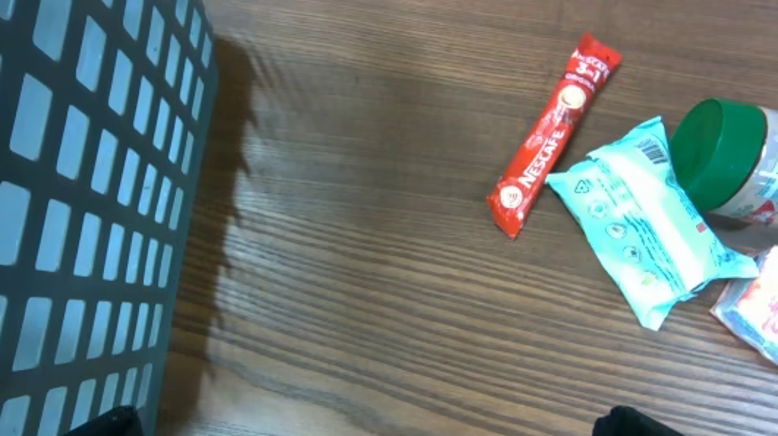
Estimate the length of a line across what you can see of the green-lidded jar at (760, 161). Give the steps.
Actual size ≈ 6.4 cm
Edges: (747, 220), (772, 110)
Size in the image = sqrt((772 - 747)^2 + (220 - 110)^2) = 113 px
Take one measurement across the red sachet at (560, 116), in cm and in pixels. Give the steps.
Actual size ≈ 15.0 cm
Edges: (497, 224), (603, 45)
Size in the image = sqrt((603 - 497)^2 + (224 - 45)^2) = 208 px
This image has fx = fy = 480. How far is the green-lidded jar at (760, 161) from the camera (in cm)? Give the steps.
Distance = focal length * actual size / size in the image = 480 * 6.4 / 113 = 27.2 cm
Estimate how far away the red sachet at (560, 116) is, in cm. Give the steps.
Distance = focal length * actual size / size in the image = 480 * 15.0 / 208 = 34.6 cm
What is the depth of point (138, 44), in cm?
21.8
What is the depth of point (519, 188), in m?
0.324
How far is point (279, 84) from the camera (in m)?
0.356
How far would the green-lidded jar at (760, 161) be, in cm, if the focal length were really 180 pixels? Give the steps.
Distance = focal length * actual size / size in the image = 180 * 6.4 / 113 = 10.2 cm
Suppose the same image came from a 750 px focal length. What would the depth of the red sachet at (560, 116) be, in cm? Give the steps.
Distance = focal length * actual size / size in the image = 750 * 15.0 / 208 = 54.1 cm
